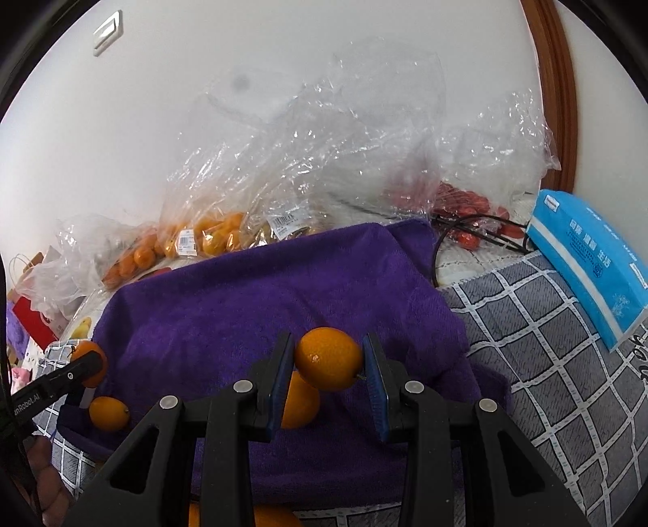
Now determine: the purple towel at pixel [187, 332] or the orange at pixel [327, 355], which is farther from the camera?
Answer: The purple towel
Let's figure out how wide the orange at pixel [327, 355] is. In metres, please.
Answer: About 0.030 metres
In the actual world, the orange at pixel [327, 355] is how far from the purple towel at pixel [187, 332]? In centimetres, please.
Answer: About 17.1 centimetres
